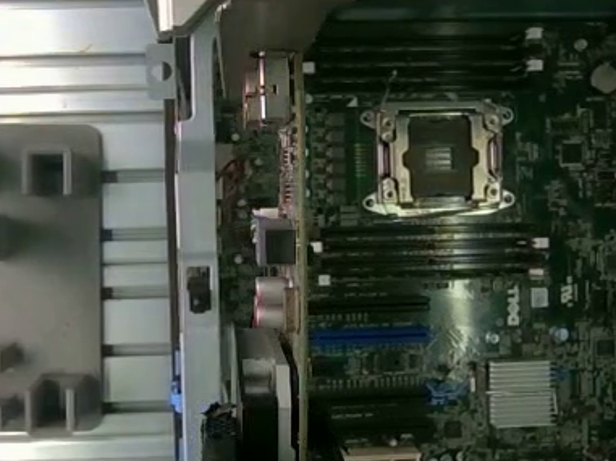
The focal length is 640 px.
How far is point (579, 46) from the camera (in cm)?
42.4
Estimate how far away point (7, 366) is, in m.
0.421
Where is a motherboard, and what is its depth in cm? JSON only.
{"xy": [464, 279], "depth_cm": 42.7}
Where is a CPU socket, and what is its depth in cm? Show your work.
Pixel: (440, 149)
Endpoints: (377, 161), (500, 157)
Apparent span = sqrt((500 - 377)^2 + (161 - 157)^2) = 123 px
Physical span ≈ 8.2 cm
Depth = focal length * physical span / apparent span = 640 * 8.2 / 123 = 42.7 cm
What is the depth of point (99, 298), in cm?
43.5
